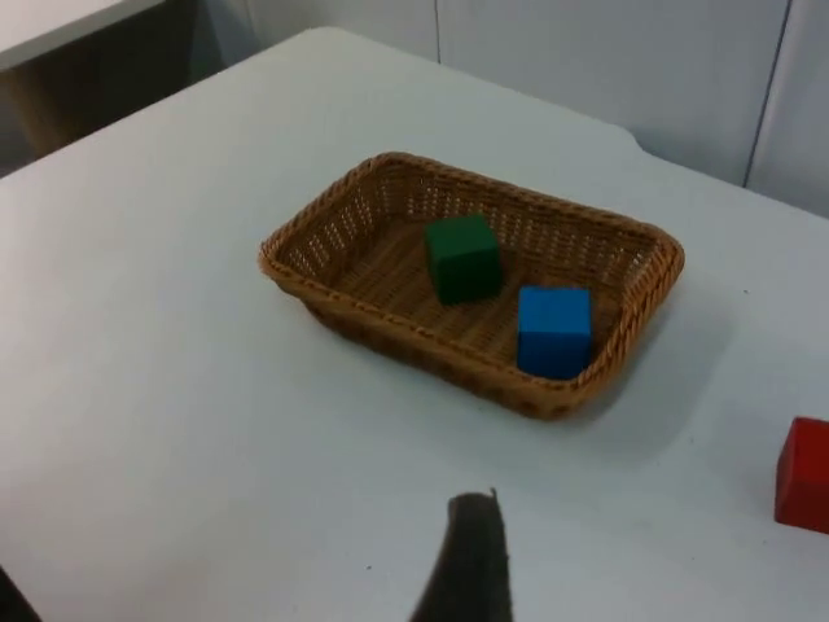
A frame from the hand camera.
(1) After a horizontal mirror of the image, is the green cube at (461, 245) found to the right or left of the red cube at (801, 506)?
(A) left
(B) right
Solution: (B)
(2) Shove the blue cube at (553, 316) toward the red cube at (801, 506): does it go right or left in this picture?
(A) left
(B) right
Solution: (B)
